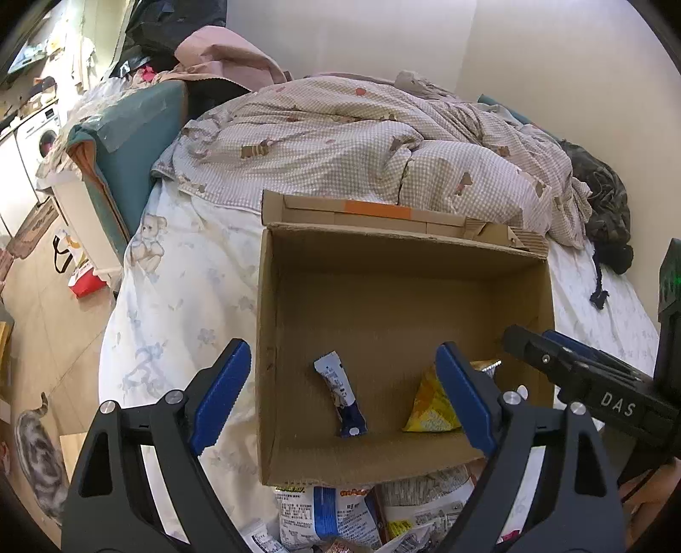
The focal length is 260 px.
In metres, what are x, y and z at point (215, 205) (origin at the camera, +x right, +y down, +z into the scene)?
(-0.225, -0.119, 0.417)

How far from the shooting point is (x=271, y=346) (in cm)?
20.8

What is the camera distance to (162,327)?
263mm

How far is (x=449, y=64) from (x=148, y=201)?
179.8 cm

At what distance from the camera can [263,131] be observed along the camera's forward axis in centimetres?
48.4

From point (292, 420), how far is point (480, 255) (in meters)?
0.238

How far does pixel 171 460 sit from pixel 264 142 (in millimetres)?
547

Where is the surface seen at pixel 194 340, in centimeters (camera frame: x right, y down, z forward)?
(-17.3, 7.9, 26.5)

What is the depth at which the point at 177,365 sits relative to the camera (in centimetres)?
23.8

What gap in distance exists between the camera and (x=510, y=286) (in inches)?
10.75

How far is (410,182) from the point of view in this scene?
17.01 inches

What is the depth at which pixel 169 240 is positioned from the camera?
1.166 ft

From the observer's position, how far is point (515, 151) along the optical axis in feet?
1.579

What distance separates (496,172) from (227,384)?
0.496 m

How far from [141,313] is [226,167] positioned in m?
0.354

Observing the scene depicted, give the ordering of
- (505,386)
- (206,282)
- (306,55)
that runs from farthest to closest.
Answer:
(306,55), (206,282), (505,386)

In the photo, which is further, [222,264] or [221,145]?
[221,145]

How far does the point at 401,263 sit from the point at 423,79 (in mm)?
1206

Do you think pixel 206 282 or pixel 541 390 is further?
pixel 206 282

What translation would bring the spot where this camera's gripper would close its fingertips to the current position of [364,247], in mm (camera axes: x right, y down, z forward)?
(18, -54, 75)

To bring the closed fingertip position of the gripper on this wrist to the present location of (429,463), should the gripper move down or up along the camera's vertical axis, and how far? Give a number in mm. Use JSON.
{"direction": "down", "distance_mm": 116}

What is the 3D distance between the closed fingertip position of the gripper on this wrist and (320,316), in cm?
13.3

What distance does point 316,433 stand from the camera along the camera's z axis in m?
0.224

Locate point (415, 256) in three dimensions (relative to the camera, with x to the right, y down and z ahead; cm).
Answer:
(6.4, -1.4, 22.5)

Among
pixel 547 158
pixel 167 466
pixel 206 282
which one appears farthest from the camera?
pixel 547 158

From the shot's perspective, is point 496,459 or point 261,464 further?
point 261,464

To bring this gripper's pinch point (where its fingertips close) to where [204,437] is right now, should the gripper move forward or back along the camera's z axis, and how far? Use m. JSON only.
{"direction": "back", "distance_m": 0.069}
